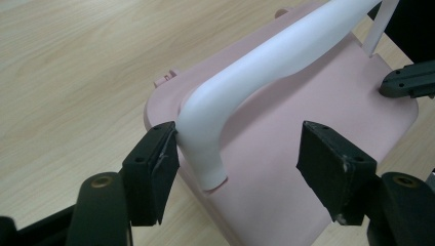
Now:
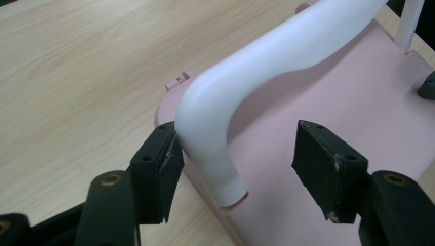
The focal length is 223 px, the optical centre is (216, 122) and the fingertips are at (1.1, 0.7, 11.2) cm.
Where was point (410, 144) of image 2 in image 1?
[371, 135]
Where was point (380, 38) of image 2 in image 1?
[351, 45]
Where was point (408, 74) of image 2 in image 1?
[371, 74]
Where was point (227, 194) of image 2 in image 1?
[209, 179]
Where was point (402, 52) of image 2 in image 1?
[367, 56]
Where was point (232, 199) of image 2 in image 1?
[215, 184]
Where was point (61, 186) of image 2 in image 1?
[51, 179]
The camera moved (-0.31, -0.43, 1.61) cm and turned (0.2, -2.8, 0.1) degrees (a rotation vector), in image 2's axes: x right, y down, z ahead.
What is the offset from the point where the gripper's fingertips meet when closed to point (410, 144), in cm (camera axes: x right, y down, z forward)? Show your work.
In image 1: (371, 135)
Lens distortion: small
With the camera's turn undone = (371, 135) rotated by (-0.2, 2.8, -0.1) degrees = (388, 136)
Disparity in x = 388 − 410 = -22 px
Pixels from centre = 388 − 216 = 172 px
Depth = (focal length × move right − pixels from centre × move ahead) ÷ disparity = (223 × (-0.31) − 172 × 1.61) ÷ (-22) = (-69.13 − 276.92) ÷ (-22) = -346.05 ÷ (-22) = 15.7 cm
Right of the camera ≈ 13.9 cm
Down from the camera ≈ 1.5 cm
From the fingertips = (right, down, depth) − fingertips = (13.9, 1.5, 15.7) − (1.1, 0.7, 11.2) = (12.8, 0.8, 4.5) cm
Is that point where the fingertips would close? no
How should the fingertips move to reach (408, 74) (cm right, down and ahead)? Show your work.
In image 1: (371, 74)
Lens distortion: small
With the camera's turn undone = (371, 74) rotated by (-0.2, 2.8, -0.1) degrees = (388, 73)
Disparity in x = 388 − 408 = -20 px
Pixels from centre = 388 − 216 = 172 px
Depth = (focal length × move right − pixels from centre × move ahead) ÷ disparity = (223 × (-0.31) − 172 × 1.61) ÷ (-20) = (-69.13 − 276.92) ÷ (-20) = -346.05 ÷ (-20) = 17.3 cm
Right of the camera ≈ 15.1 cm
Down from the camera ≈ -3.8 cm
From the fingertips = (right, down, depth) − fingertips = (15.1, -3.8, 17.3) − (1.1, 0.7, 11.2) = (14.0, -4.5, 6.1) cm
Is that point where the fingertips would close? no
